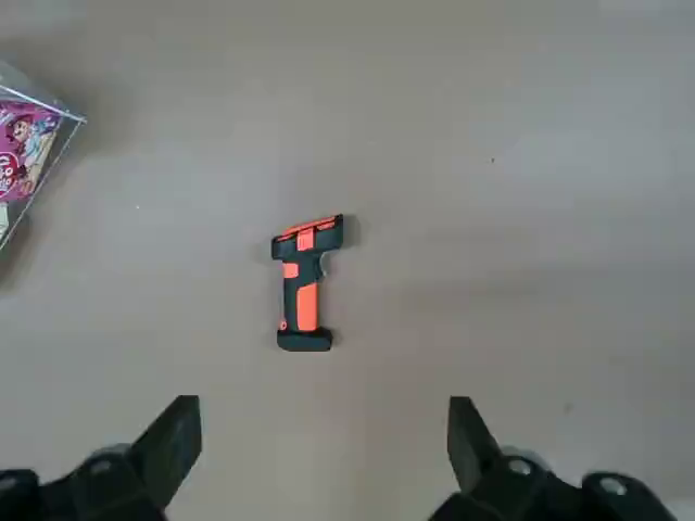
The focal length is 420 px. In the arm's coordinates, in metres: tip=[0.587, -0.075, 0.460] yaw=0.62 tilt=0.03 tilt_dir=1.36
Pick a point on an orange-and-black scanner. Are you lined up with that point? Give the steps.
Orange-and-black scanner: at (300, 246)
Spot straight below the gripper: (341, 267)
Gap right in the picture ≈ -0.054 m
Gap up in the picture ≈ 0.033 m
Picture right, in the arm's axes = (cos(yaw), sin(yaw)) = (cos(0.62), sin(0.62)) = (0.814, 0.581)
Picture up, in the arm's axes = (-sin(yaw), cos(yaw)) = (-0.581, 0.814)
Move = gap right × picture right + gap up × picture up = -0.054 × (0.814, 0.581) + 0.033 × (-0.581, 0.814) = (-0.063, -0.005) m
Target = tip + move = (0.587, -0.075) + (-0.063, -0.005) = (0.524, -0.080) m
Length of the move = √((-0.063)² + (-0.005)²) = 0.063 m
Lined up (within 0.02 m)? 0.063 ≥ 0.02, so no
